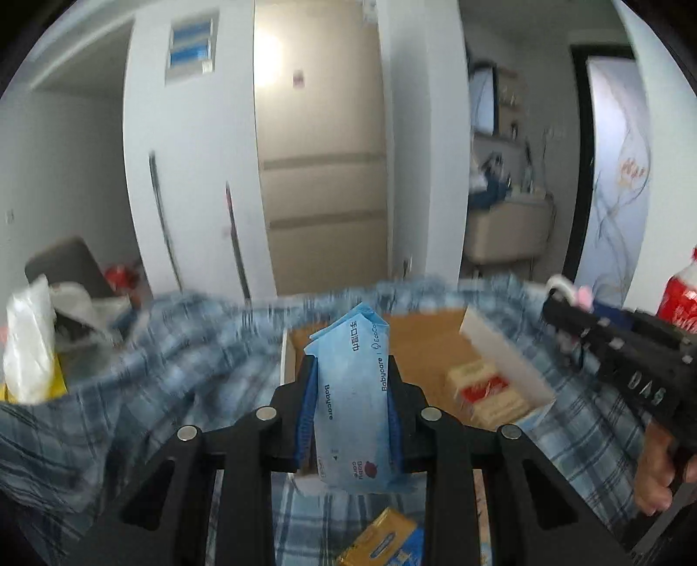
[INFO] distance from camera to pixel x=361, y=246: 116.8 cm
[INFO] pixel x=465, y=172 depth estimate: 118.4 cm
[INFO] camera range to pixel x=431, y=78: 92.2 cm
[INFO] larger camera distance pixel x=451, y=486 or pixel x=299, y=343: pixel x=299, y=343
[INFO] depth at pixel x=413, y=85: 107.1 cm
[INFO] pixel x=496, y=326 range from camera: 35.1 cm
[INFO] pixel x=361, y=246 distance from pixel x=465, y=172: 68.6 cm
